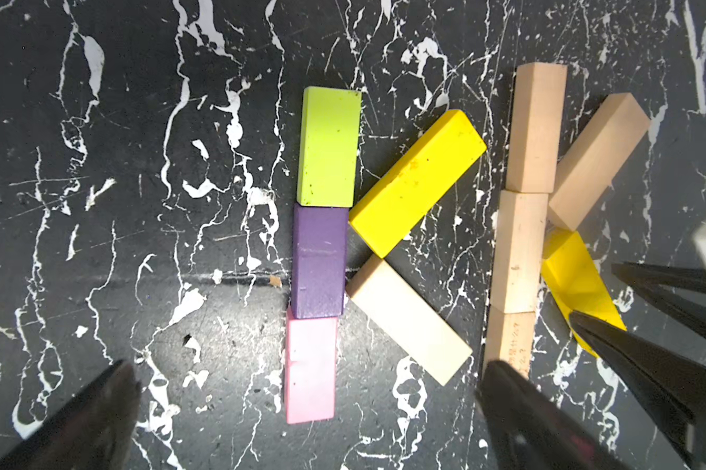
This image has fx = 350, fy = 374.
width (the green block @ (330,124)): 3.1 cm
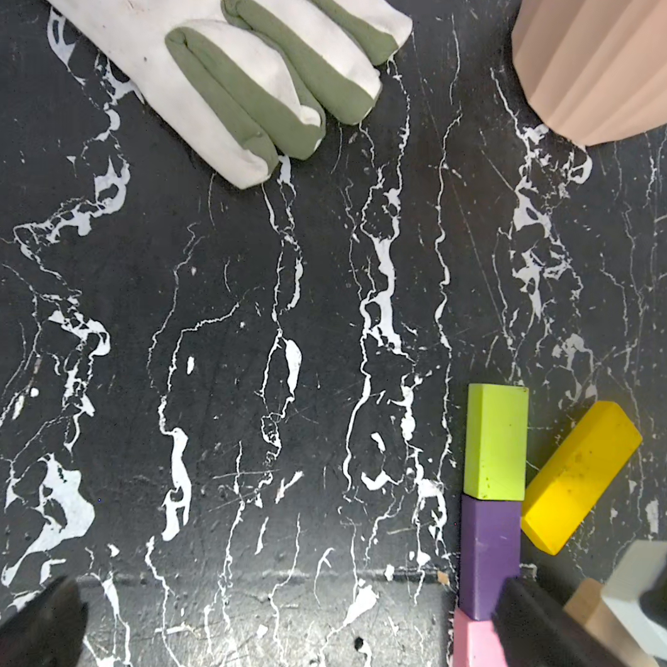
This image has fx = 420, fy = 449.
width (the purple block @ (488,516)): 3.2 cm
